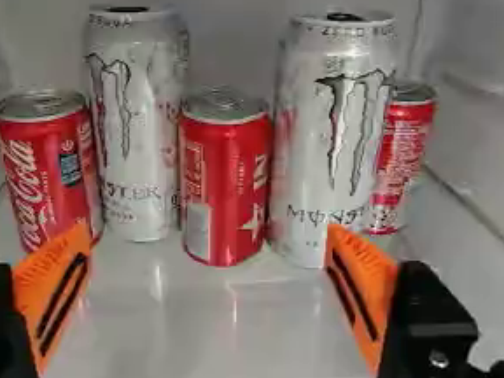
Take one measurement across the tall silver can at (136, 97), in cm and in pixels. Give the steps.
Physical size ≈ 15.5 cm
Edge pixels: (136, 6), (136, 240)
Apparent size = 240 - 6 = 234 px
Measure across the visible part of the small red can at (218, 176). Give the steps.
Physical size ≈ 5.2 cm
Edge pixels: (181, 176), (266, 176)
Apparent size = 266 - 181 = 85 px
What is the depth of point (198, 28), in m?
0.356
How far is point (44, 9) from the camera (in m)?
0.344
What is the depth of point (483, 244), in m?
0.311
